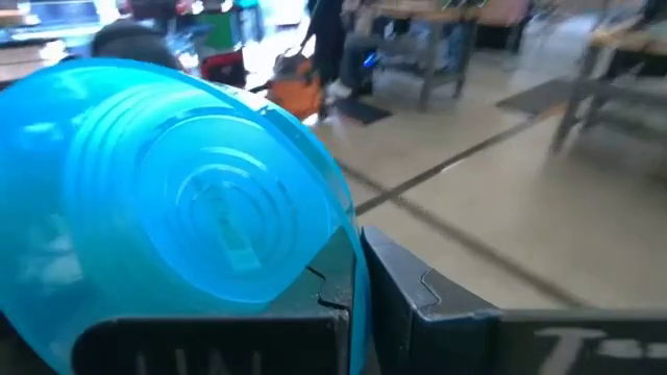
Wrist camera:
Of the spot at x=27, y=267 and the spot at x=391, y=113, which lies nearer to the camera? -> The spot at x=27, y=267.
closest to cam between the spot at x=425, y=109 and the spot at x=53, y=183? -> The spot at x=53, y=183.
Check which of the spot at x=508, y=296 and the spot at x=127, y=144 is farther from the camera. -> The spot at x=508, y=296.
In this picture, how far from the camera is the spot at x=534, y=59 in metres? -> 5.28 m.
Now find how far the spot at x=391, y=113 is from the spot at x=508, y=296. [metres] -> 2.58 m.
